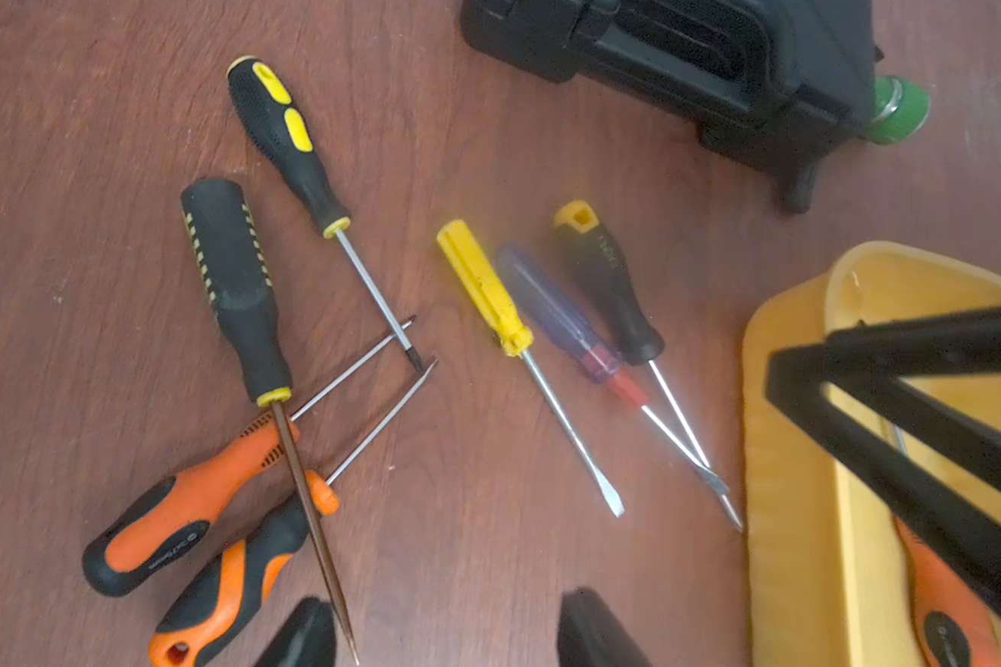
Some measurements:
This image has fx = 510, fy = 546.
- range to the orange-handled screwdriver at pixel <168, 519> (centimeters): 18.3
- the yellow screwdriver at pixel <466, 257> → the orange-handled screwdriver at pixel <168, 519> length (centimeters): 15.8
- depth reading for the yellow screwdriver at pixel <466, 257> (centimeters): 24.6
- grip width for the orange-handled screwdriver at pixel <168, 519> (centimeters): 2.4
- the studded black screwdriver at pixel <218, 216> z distance from camera (centimeters): 21.0
